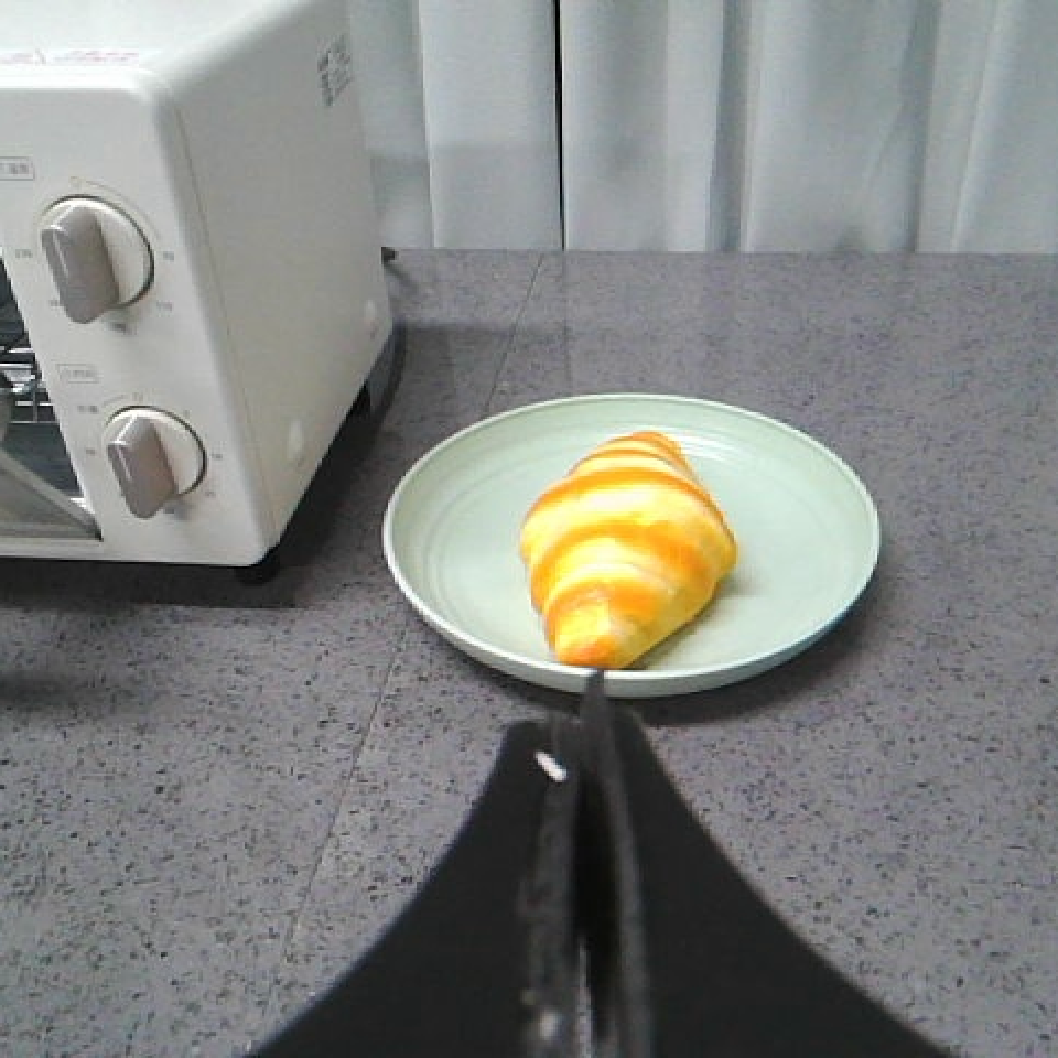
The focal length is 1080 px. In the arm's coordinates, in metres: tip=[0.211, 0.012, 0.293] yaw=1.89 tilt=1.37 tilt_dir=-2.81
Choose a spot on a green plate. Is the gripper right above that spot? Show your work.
Green plate: pixel (805, 497)
Where the gripper would land: below the picture
Gap right in the picture ≈ 0.091 m
Gap up in the picture ≈ 0.310 m
Picture right, in the arm's axes = (cos(yaw), sin(yaw)) = (cos(1.89), sin(1.89)) = (-0.314, 0.949)
Picture up, in the arm's axes = (-sin(yaw), cos(yaw)) = (-0.949, -0.314)
Move = gap right · picture right + gap up · picture up = 0.091 · (-0.314, 0.949) + 0.310 · (-0.949, -0.314) = (-0.323, -0.011) m
Target = tip + move = (0.211, 0.012) + (-0.323, -0.011) = (-0.112, 0.001) m
Distance to move = √((-0.323)² + (-0.011)²) = 0.323 m
Lined up (within 0.02 m)? 0.323 ≥ 0.02, so no
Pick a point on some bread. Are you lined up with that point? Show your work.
Bread: pixel (627, 549)
Where the gripper would land: below the picture
Gap right in the picture ≈ 0.012 m
Gap up in the picture ≈ 0.234 m
Picture right, in the arm's axes = (cos(yaw), sin(yaw)) = (cos(1.89), sin(1.89)) = (-0.314, 0.949)
Picture up, in the arm's axes = (-sin(yaw), cos(yaw)) = (-0.949, -0.314)
Move = gap right · picture right + gap up · picture up = 0.012 · (-0.314, 0.949) + 0.234 · (-0.949, -0.314) = (-0.226, -0.062) m
Target = tip + move = (0.211, 0.012) + (-0.226, -0.062) = (-0.015, -0.050) m
Distance to move = √((-0.226)² + (-0.062)²) = 0.234 m
Lined up (within 0.02 m)? 0.234 ≥ 0.02, so no
